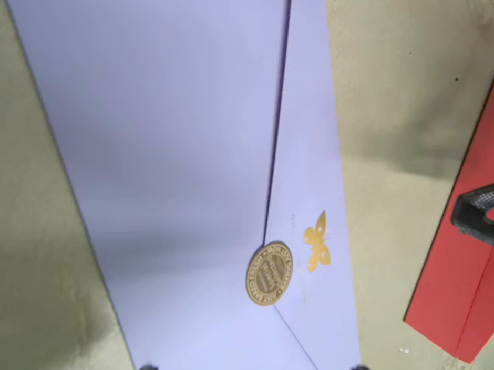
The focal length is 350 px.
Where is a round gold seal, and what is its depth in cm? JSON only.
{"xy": [269, 271], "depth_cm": 14.6}
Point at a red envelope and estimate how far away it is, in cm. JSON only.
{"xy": [461, 302], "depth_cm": 28.6}
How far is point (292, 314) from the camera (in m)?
0.158
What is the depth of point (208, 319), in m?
0.130
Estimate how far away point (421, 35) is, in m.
0.193
